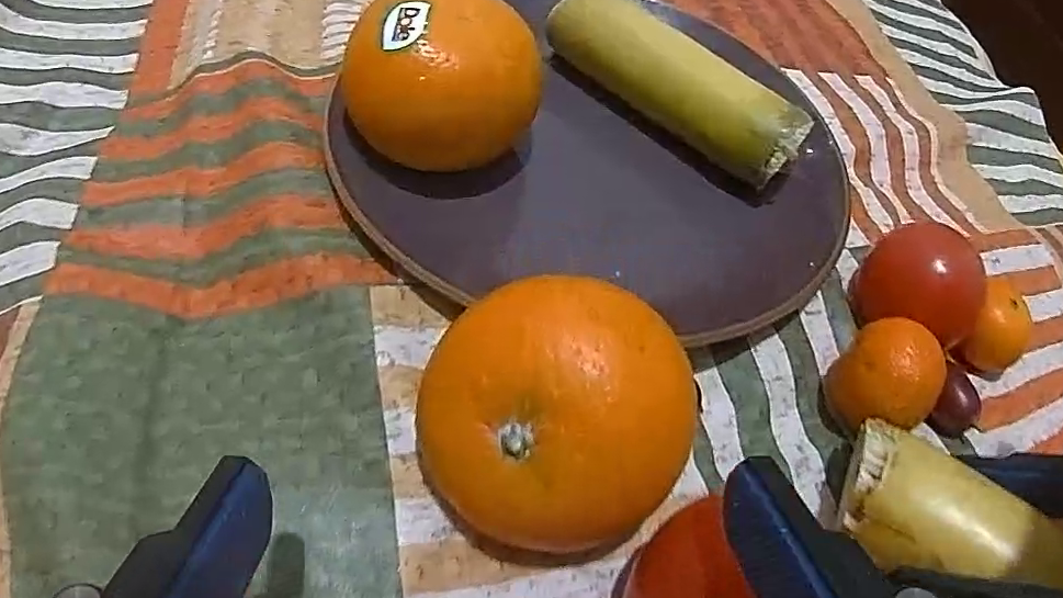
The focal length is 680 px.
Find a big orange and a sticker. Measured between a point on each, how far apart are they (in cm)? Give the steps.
Big orange: at (556, 415), depth: about 13.0 cm
Sticker: at (405, 26), depth: about 19.2 cm
Offset in the image plane: about 11.0 cm
Depth offset = 19.2 - 13.0 = 6.2 cm
Straight-line distance = sqrt(offset in the image plane^2 + depth offset^2) = sqrt(11.0^2 + 6.2^2) = 12.6 cm
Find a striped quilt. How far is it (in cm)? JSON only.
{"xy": [82, 149], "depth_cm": 22.1}
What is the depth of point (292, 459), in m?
0.159
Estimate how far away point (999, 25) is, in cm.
155.6
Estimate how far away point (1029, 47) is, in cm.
147.2
